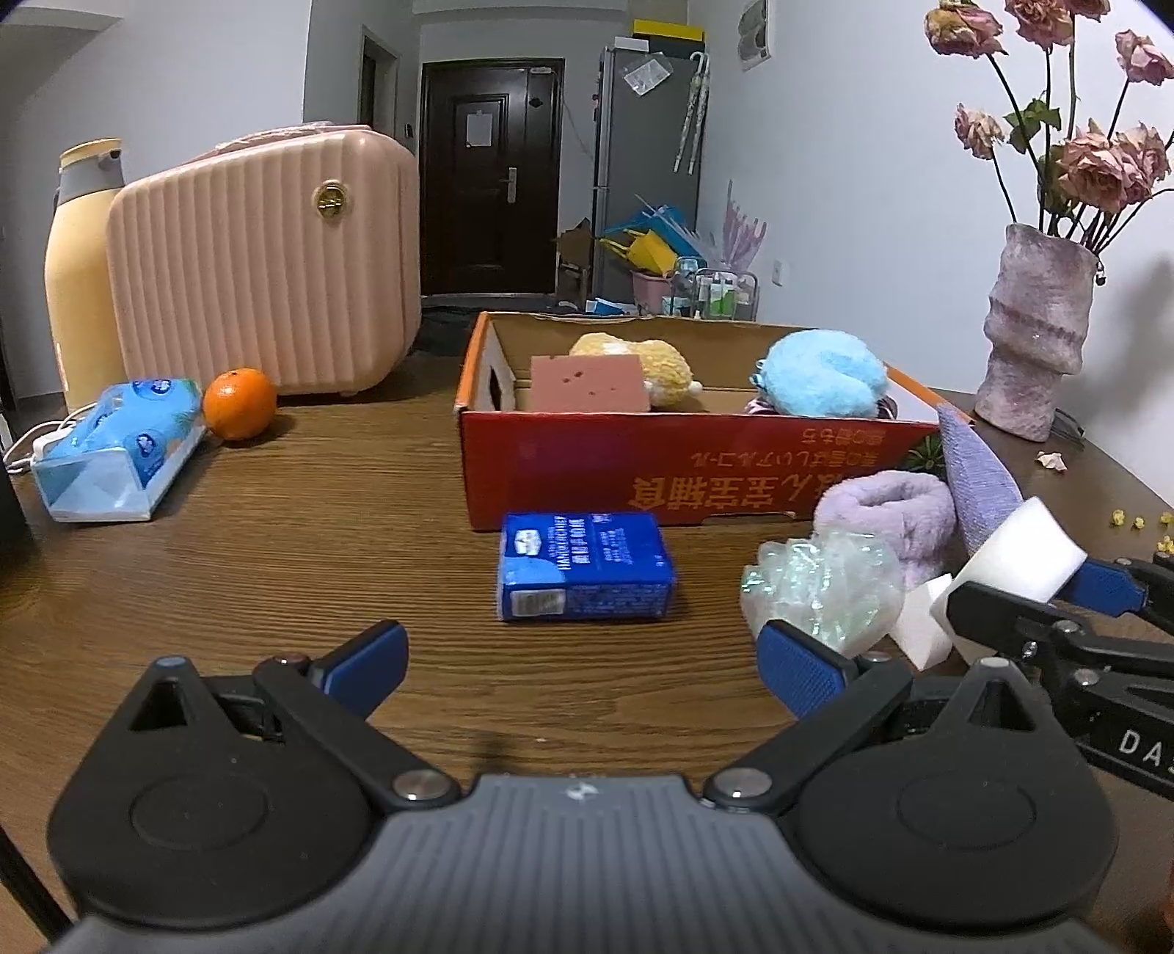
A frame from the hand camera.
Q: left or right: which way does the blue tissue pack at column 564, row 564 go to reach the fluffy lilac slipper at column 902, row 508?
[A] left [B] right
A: B
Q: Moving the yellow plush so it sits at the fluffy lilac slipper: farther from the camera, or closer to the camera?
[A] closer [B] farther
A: A
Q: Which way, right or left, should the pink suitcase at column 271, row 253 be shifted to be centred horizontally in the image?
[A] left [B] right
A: B
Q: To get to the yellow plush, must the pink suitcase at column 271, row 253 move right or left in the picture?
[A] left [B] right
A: B
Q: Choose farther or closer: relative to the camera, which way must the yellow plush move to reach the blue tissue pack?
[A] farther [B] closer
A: B
